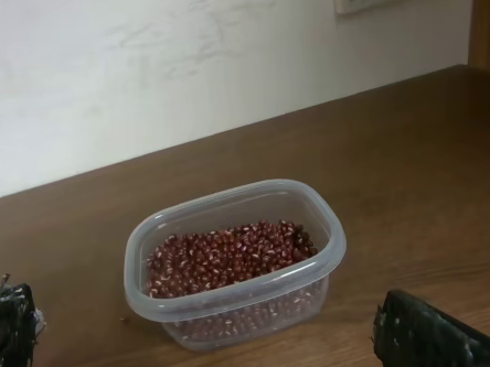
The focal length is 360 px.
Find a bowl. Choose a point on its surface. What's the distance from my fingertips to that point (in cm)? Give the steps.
Where the fingertips would meet: at (210, 306), depth ≈ 9.5 cm
Bowl: at (220, 317), depth ≈ 24.6 cm
Forward = object depth − fingertip depth = 24.6 − 9.5 = 15.1 cm
Right of the fingertips ≈ 0.6 cm
Down from the fingertips ≈ 6.4 cm
Straight-line distance = √(forward² + right² + down²) = √(15.1² + 0.6² + 6.4²) = 16.4 cm
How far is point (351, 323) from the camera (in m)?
0.27
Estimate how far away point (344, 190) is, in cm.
40.7
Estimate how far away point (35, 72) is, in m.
0.55
